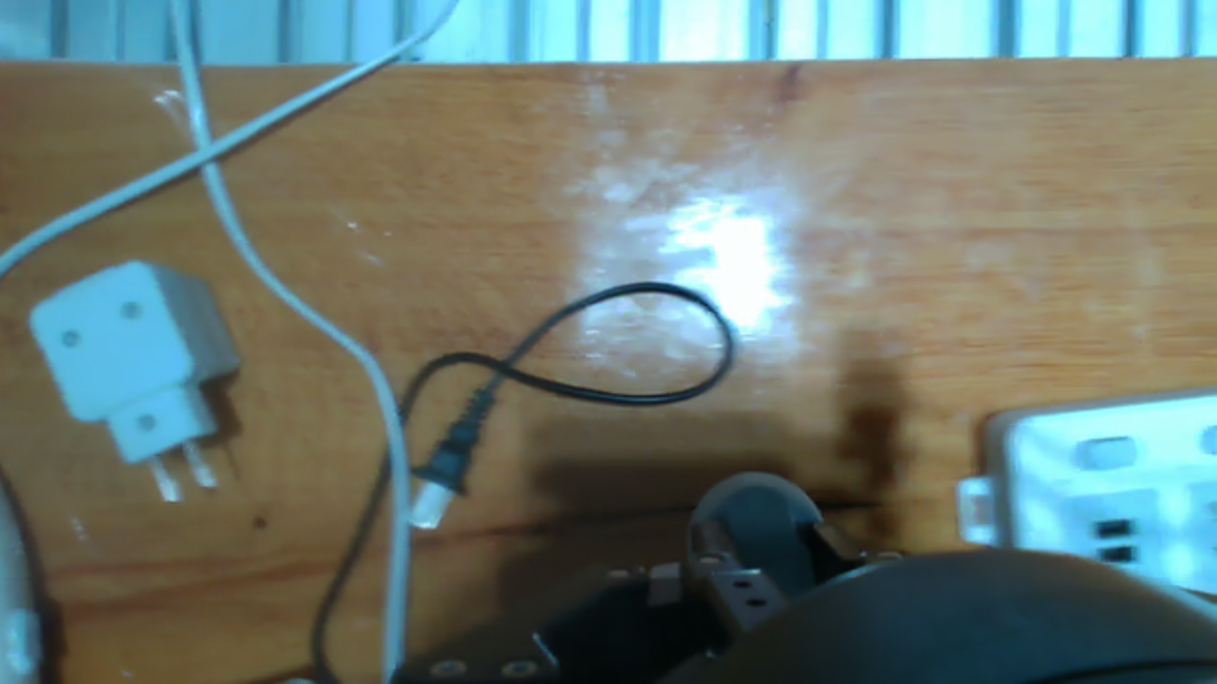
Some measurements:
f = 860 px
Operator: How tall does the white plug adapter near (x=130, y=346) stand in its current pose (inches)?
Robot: 1.8
